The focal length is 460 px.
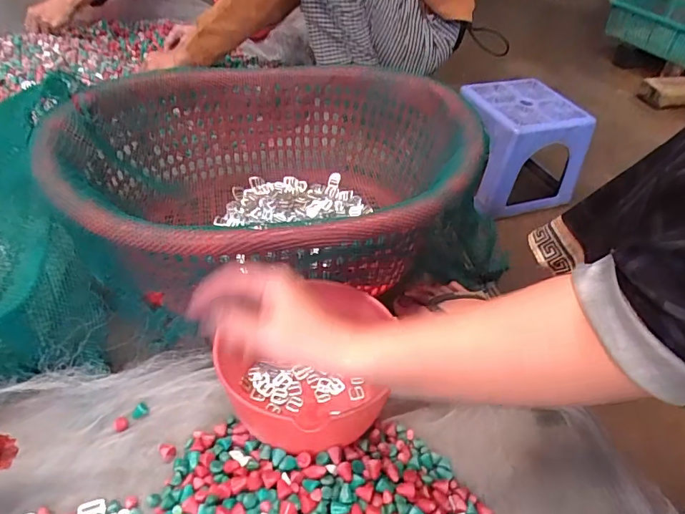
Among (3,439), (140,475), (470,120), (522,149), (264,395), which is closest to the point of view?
(3,439)

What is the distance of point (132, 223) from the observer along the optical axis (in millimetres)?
435

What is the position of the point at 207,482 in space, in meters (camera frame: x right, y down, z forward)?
(-0.131, 0.217, 0.440)

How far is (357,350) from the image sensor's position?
0.327 meters

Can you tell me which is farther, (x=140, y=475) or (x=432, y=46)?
(x=432, y=46)

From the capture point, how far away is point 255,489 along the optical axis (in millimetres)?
419

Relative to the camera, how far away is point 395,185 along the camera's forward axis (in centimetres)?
79.3

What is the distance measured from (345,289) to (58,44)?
2.908 feet

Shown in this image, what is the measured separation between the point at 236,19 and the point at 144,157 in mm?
314

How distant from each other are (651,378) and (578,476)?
0.251 meters

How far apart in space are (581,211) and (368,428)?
0.988ft

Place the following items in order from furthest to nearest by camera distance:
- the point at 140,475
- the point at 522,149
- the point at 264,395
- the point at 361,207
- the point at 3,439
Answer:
the point at 522,149 > the point at 361,207 > the point at 264,395 > the point at 140,475 > the point at 3,439

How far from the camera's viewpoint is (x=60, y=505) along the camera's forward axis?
0.434m

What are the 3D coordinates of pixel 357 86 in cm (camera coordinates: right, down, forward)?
(2.4, -27.2, 73.1)

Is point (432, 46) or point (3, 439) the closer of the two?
point (3, 439)

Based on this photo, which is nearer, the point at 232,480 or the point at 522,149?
the point at 232,480

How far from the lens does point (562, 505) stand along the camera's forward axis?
458mm

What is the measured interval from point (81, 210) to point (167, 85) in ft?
1.013

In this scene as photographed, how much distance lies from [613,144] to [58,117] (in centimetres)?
146.0

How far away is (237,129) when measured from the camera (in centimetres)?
75.9

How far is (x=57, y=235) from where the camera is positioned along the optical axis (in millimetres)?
486

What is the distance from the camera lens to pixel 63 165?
49.0cm

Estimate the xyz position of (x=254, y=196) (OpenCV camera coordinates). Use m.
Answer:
(-0.145, -0.100, 0.756)
